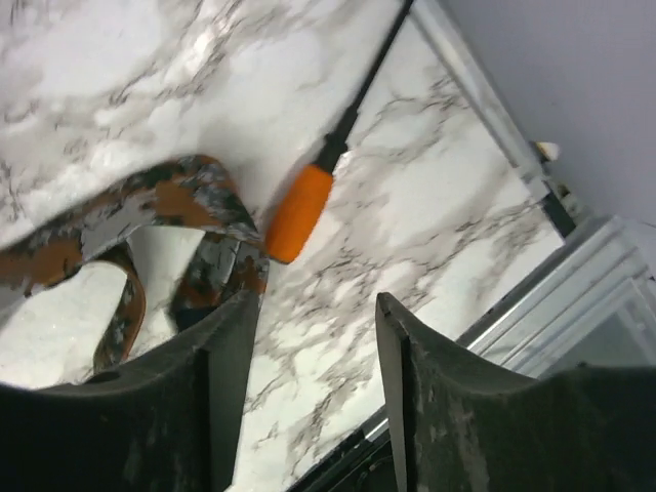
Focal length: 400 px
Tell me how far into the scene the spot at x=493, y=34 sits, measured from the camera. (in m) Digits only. 0.232
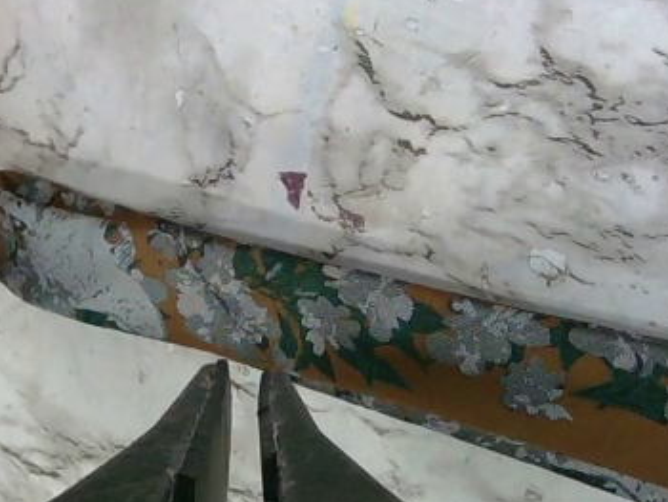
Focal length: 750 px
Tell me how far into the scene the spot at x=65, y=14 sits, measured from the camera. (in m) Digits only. 0.202
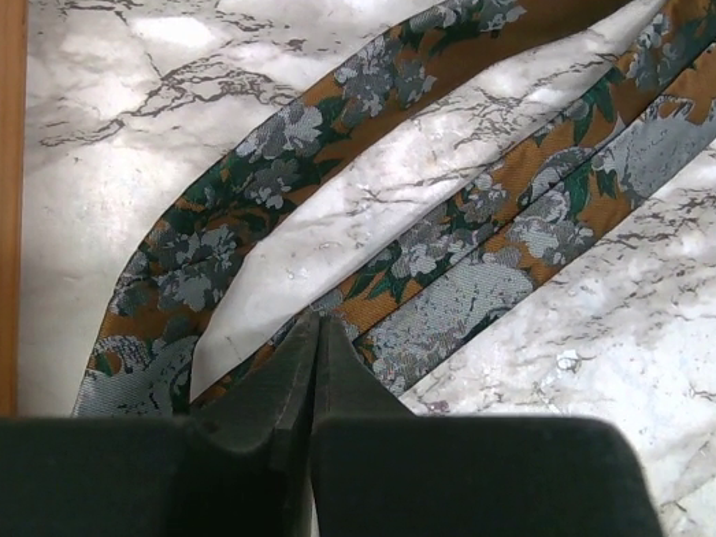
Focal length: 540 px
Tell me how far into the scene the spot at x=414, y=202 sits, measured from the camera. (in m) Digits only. 0.159
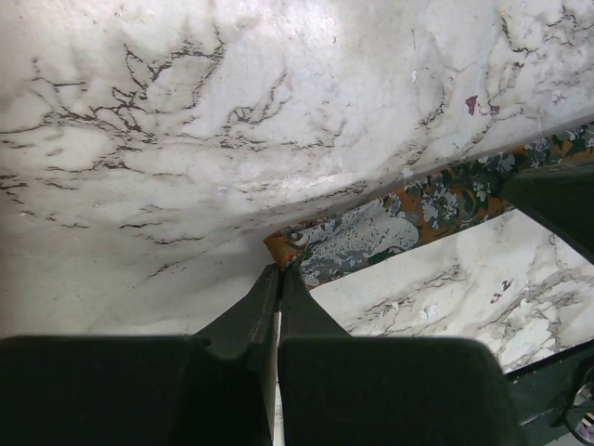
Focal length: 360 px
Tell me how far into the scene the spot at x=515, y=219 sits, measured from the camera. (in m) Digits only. 0.223
